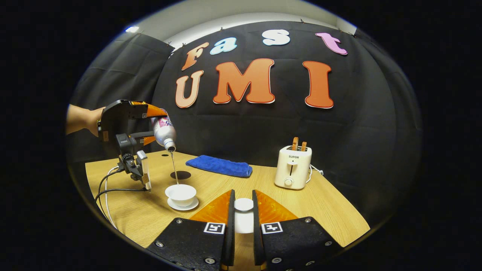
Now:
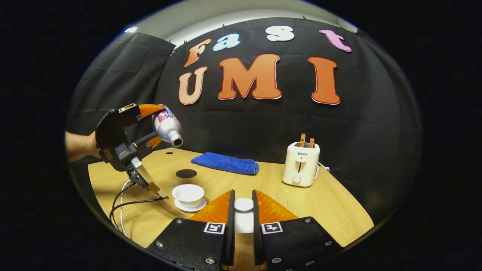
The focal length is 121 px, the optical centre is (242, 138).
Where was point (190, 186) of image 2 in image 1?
[183, 186]
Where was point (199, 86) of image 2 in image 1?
[195, 89]
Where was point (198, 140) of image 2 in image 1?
[193, 143]
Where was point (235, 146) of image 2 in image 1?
[229, 149]
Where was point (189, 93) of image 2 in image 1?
[185, 96]
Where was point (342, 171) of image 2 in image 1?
[335, 173]
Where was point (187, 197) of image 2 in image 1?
[179, 196]
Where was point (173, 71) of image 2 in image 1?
[171, 74]
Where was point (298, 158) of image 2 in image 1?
[289, 161]
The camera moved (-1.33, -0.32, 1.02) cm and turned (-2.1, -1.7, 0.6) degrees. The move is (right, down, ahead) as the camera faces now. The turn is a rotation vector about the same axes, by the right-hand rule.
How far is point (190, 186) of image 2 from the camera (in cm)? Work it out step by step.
Match in image 1: (183, 186)
Lens distortion: too large to triangulate
Estimated depth ≈ 27.3 cm
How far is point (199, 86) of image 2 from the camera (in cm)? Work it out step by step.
Match in image 1: (195, 89)
Lens distortion: too large to triangulate
Estimated depth ≈ 72.1 cm
